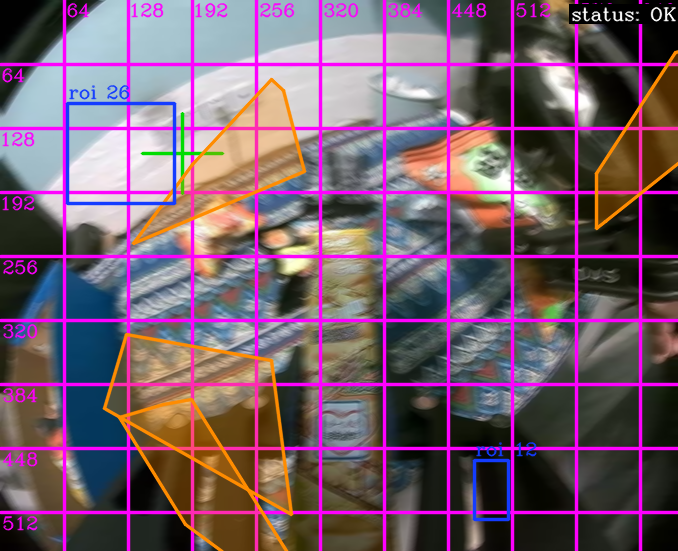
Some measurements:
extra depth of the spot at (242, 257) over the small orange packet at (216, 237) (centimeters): 3.8
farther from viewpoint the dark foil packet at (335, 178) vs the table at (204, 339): dark foil packet
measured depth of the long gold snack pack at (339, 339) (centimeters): 10.5
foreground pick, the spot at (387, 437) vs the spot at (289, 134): spot at (387, 437)
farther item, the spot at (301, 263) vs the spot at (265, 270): spot at (265, 270)
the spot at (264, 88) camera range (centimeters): 60.9
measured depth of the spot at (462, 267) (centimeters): 27.1
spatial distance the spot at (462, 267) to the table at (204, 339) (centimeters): 29.0
